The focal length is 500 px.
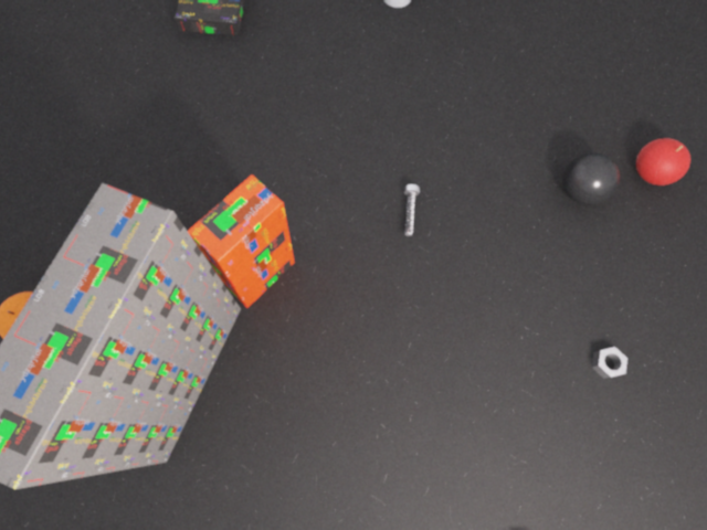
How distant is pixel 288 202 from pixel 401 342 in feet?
0.771

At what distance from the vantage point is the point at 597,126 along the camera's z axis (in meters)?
0.731

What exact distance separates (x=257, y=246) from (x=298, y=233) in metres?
0.156

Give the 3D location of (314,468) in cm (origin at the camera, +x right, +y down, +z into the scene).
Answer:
(-4.5, 22.9, 56.7)

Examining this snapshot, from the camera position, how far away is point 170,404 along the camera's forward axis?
0.498 meters

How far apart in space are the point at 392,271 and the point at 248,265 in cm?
20.4

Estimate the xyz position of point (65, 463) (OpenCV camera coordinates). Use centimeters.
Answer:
(-19.2, 13.2, 33.3)

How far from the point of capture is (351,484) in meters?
0.564

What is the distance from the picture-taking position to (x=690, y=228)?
687 millimetres

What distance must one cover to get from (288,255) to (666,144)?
508 millimetres

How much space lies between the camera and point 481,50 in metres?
0.764

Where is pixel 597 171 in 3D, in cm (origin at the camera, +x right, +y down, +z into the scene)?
(30.1, -11.6, 63.2)

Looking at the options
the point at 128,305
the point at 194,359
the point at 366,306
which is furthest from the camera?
the point at 366,306

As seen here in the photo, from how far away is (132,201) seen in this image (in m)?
0.345

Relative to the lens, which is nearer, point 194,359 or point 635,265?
point 194,359

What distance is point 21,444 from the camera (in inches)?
11.52

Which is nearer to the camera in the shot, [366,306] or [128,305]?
[128,305]

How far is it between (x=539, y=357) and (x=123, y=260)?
49.1 centimetres

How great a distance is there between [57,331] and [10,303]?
0.308m

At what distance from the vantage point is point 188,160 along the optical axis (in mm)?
681

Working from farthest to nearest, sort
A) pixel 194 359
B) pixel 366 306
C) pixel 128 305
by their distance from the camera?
pixel 366 306 → pixel 194 359 → pixel 128 305

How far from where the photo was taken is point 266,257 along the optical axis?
547 mm
